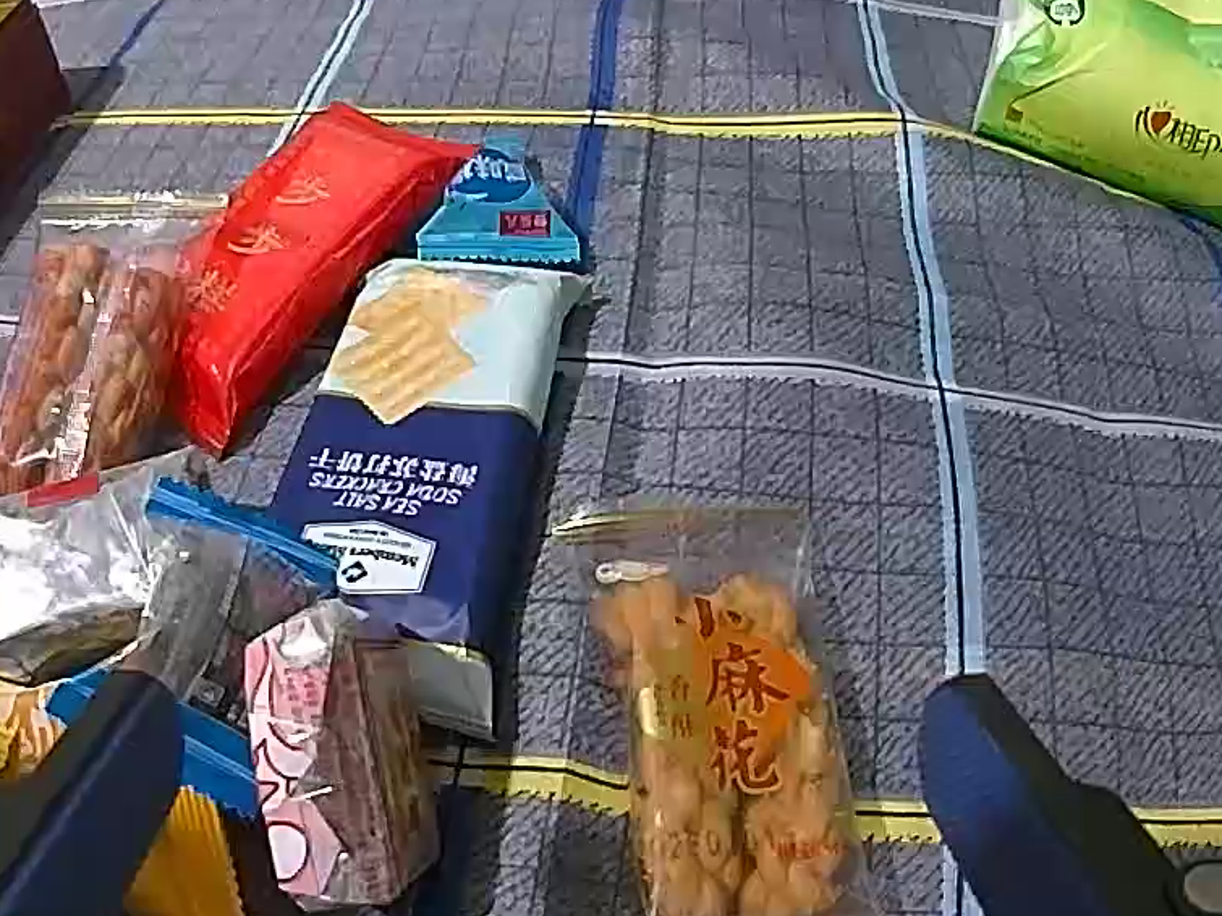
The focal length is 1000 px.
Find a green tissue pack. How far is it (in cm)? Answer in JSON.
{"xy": [1143, 68], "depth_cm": 26.1}
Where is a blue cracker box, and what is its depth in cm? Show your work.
Position in the image: (423, 434)
Opposite edges: (291, 456), (527, 505)
Span in the image = √((527 − 291)² + (505 − 456)²) = 241 px
Real span ≈ 5.5 cm
Depth = focal length × real span ÷ span in the image = 1000 × 5.5 ÷ 241 = 22.8 cm
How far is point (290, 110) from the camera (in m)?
0.340
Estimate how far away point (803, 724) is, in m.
0.174
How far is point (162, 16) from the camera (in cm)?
40.0
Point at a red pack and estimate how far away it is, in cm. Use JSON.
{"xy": [342, 193], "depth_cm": 26.7}
